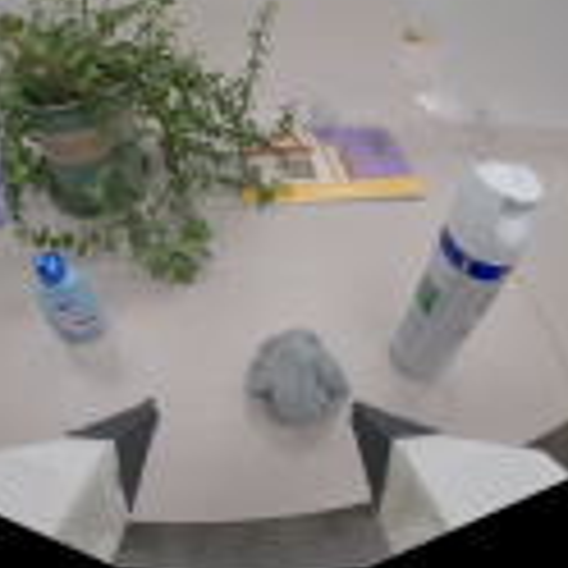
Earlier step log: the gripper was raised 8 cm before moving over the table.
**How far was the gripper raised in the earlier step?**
8 cm

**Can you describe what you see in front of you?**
A pale tabletop holds a leafy potted plant, a small blue bottle, a fuzzy grey object and a tall white can. A purple and yellow book or booklet lies towards the back. My two gripper fingers reach in from the bottom corners, open and on either side of the grey object.

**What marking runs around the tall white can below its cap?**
A dark blue band

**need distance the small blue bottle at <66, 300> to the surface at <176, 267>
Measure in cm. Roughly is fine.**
roughly 13 cm

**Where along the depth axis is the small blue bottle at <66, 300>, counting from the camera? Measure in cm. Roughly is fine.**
The small blue bottle at <66, 300> sits about 32 cm away.

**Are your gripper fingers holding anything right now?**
No, they are open with nothing between their tips.

